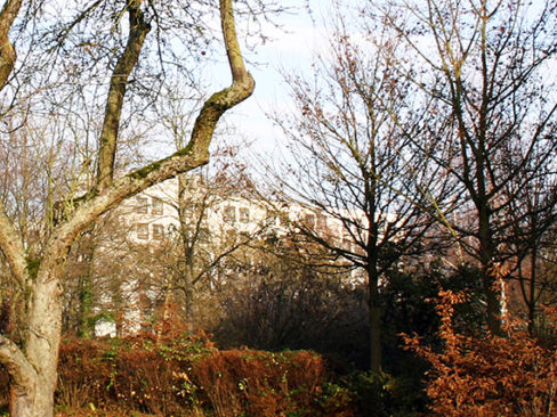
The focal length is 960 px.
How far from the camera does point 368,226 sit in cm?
2017

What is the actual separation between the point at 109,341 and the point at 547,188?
376 inches

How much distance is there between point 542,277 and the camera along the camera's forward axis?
20.7m

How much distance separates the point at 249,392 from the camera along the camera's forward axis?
19522mm

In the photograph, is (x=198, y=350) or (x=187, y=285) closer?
(x=198, y=350)

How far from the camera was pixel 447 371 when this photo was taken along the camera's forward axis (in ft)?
42.3

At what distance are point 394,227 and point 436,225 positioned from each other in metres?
0.94

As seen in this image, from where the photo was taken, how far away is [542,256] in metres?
19.7

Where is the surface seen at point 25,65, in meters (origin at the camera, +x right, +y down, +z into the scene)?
(-2.78, -1.58, 10.25)

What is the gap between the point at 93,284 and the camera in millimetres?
29419

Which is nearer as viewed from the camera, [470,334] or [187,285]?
[470,334]

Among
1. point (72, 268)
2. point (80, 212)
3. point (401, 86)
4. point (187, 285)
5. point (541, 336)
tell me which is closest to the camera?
point (80, 212)

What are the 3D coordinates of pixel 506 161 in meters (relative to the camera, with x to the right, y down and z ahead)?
(4.05, -0.87, 18.05)

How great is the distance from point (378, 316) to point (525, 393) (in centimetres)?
773

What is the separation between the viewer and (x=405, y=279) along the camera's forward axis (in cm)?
1980

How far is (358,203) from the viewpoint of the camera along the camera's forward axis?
19.8m

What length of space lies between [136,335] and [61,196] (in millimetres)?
11761

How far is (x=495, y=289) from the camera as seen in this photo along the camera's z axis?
1729 centimetres

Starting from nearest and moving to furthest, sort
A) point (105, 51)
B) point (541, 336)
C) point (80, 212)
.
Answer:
point (80, 212), point (105, 51), point (541, 336)

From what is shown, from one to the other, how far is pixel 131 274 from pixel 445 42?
58.8 feet

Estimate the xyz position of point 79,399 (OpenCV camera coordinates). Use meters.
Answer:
(-4.28, 4.12, 20.42)

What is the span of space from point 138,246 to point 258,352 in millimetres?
13798

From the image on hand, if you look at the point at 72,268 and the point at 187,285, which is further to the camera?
the point at 187,285
